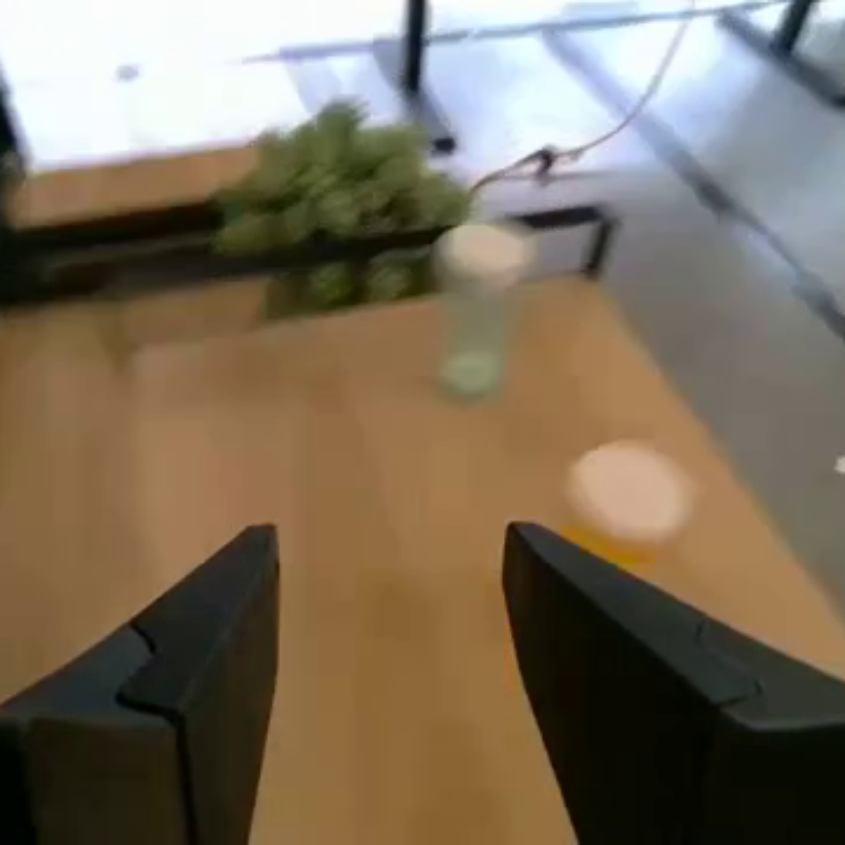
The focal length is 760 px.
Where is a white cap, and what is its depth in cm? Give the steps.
Location: (627, 482)
Endpoints: (566, 491), (691, 491)
Apparent size = 691 − 566 = 125 px
Real size ≈ 3.0 cm
Distance from the camera = focal length × real size ÷ apparent size = 760 × 3.0 ÷ 125 = 18.2 cm
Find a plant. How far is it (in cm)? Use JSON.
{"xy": [341, 184], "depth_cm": 40.9}
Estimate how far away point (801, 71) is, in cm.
258.4
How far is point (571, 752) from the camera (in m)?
0.085
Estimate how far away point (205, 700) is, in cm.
6.4
